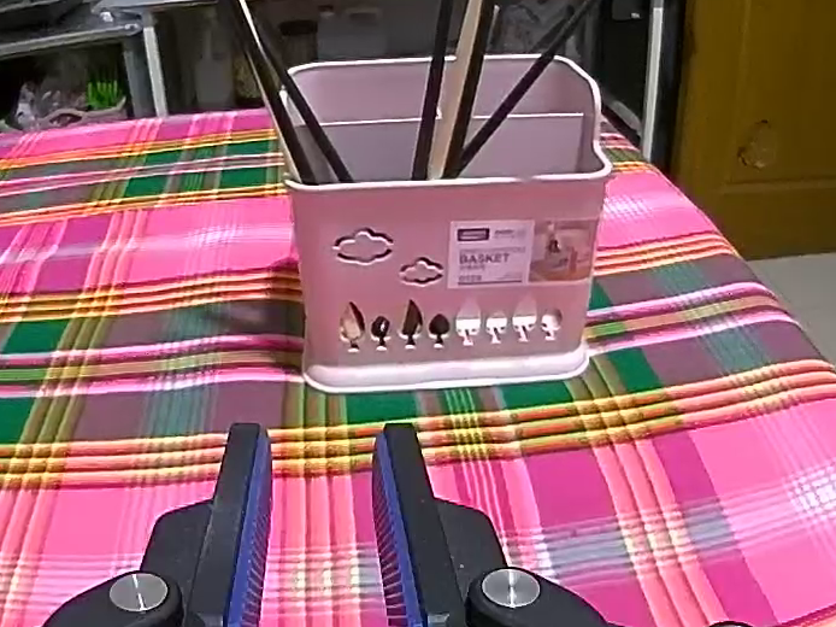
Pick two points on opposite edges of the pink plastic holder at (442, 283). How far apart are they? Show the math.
Real span ≈ 13.7 cm
Edges: (294, 228), (599, 218)
Span in pixels = √((599 − 294)² + (228 − 218)²) = 305 px
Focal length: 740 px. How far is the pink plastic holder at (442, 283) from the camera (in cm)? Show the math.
Depth = focal length × real span ÷ span in pixels = 740 × 13.7 ÷ 305 = 33.2 cm
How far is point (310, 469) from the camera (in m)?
0.32
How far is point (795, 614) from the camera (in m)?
0.22
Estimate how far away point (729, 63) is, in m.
1.42
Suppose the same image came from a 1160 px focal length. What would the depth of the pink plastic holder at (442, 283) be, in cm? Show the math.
Depth = focal length × real span ÷ span in pixels = 1160 × 13.7 ÷ 305 = 52.1 cm
